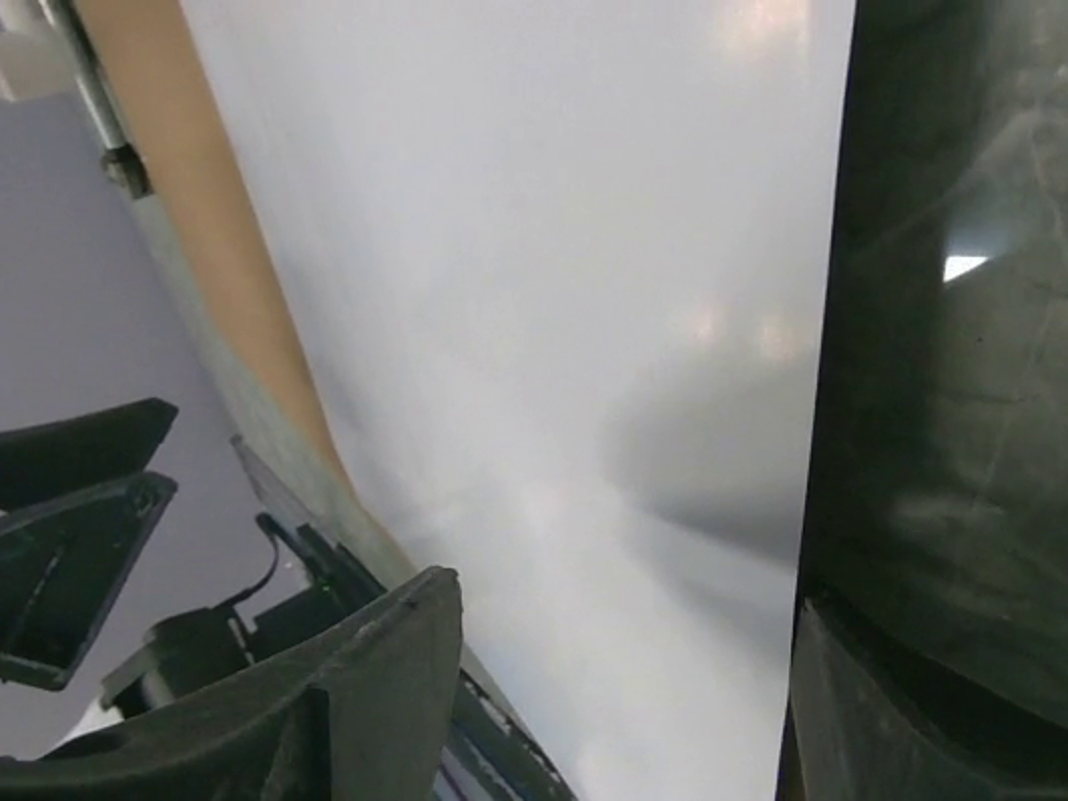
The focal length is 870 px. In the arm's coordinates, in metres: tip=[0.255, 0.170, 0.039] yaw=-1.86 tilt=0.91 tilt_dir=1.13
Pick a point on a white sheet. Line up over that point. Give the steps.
White sheet: at (541, 169)
Spot straight below the gripper: (723, 526)
Gap right in the image ≈ -0.054 m
Gap up in the image ≈ 0.049 m
Image right, in the arm's axes = (cos(yaw), sin(yaw)) = (cos(-1.86), sin(-1.86)) = (-0.285, -0.958)
Image up, in the arm's axes = (-sin(yaw), cos(yaw)) = (0.958, -0.285)
Move = gap right × image right + gap up × image up = -0.054 × (-0.285, -0.958) + 0.049 × (0.958, -0.285) = (0.062, 0.038) m
New position = tip + move = (0.255, 0.170) + (0.062, 0.038) = (0.317, 0.208) m
Length of the move = √(0.062² + 0.038²) = 0.073 m
Lined up before moving (within 0.02 m)? 0.073 ≥ 0.02, so no
